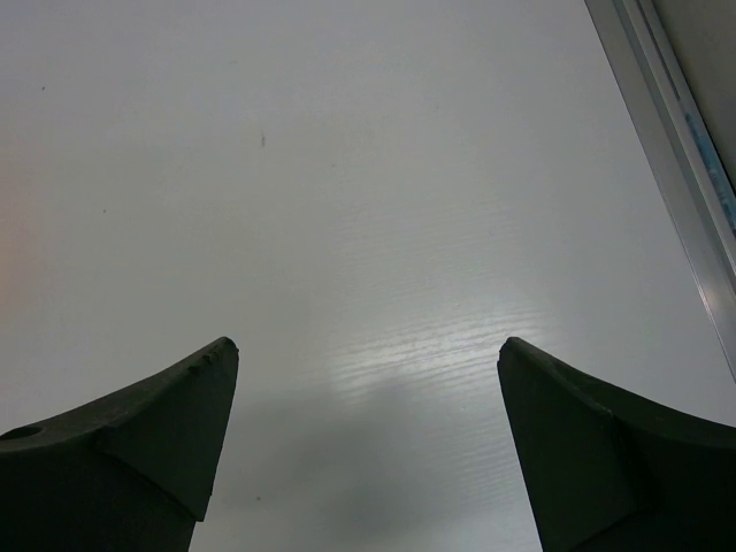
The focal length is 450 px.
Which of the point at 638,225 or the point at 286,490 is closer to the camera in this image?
the point at 286,490

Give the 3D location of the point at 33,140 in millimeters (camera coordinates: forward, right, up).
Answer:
(333, -253, 103)

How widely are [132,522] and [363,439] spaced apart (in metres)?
0.204

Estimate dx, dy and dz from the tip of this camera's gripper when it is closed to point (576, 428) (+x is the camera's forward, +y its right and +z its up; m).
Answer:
(-0.056, 0.044, -0.008)

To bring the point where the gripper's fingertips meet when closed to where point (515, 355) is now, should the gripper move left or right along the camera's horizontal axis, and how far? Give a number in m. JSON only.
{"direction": "right", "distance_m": 0.043}

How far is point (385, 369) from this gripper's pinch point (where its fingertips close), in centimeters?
14.3

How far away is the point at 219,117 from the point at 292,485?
0.261m

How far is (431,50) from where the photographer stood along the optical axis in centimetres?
34.5

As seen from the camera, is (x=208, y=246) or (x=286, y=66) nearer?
(x=208, y=246)

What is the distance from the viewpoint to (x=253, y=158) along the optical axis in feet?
1.068

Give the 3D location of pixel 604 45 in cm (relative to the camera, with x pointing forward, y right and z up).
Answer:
(34.5, 17.8, 18.0)

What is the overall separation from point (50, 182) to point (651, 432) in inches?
15.32

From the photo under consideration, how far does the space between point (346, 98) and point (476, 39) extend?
11.2 centimetres

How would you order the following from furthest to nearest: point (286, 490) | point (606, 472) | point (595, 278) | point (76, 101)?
point (76, 101) → point (595, 278) → point (286, 490) → point (606, 472)

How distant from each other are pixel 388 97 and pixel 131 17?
0.219 m

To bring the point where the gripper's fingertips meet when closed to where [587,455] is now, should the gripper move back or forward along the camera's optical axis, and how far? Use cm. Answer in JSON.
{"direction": "back", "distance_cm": 6.0}

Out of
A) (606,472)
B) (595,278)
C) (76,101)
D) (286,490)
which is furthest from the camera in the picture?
(76,101)

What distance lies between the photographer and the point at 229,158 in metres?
0.326

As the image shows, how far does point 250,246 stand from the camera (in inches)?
12.17

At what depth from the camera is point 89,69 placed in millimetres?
348

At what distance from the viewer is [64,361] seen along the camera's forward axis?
0.293 metres

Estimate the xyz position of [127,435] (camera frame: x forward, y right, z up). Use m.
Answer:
(0.082, -0.045, -0.028)

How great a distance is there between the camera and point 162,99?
13.37 inches

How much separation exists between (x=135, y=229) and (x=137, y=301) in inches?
2.06

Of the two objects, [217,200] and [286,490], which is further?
[217,200]

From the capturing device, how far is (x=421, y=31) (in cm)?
35.0

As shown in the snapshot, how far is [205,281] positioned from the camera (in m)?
0.304
